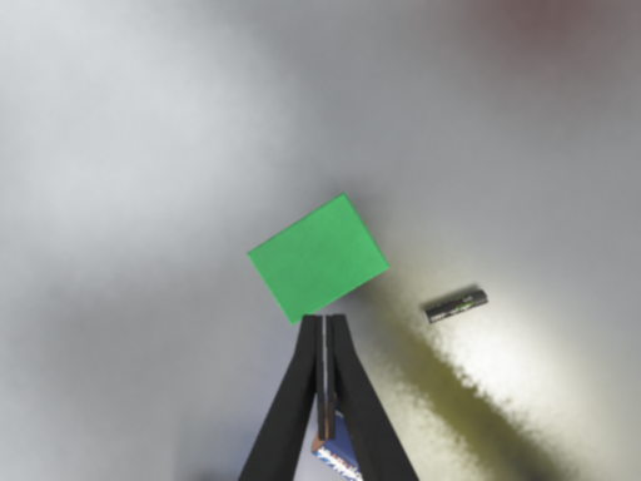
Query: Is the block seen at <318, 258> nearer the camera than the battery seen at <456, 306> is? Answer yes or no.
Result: yes
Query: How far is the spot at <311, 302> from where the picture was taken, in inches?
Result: 8.3 inches
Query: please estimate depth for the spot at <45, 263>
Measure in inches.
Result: 11.1 inches
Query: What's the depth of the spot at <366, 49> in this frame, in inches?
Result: 9.9 inches
